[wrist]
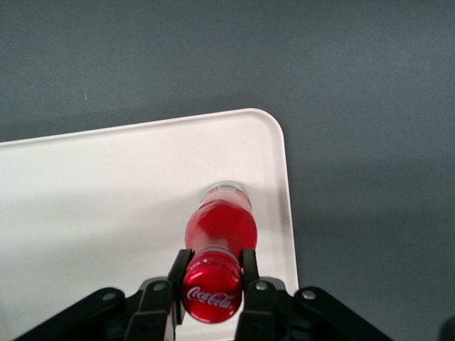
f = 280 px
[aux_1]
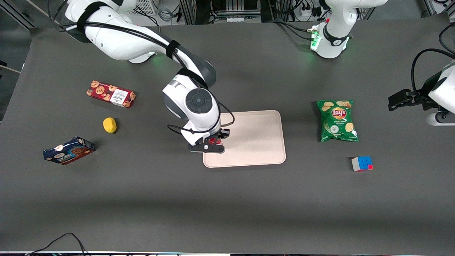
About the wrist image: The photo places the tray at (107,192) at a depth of 30 cm.
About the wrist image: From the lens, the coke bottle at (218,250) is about 13 cm away.
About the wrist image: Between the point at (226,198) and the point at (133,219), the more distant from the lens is the point at (133,219).
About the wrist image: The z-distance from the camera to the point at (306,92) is 29 cm.
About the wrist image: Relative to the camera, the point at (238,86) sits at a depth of 28 cm.
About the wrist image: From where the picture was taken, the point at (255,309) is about 9 cm away.
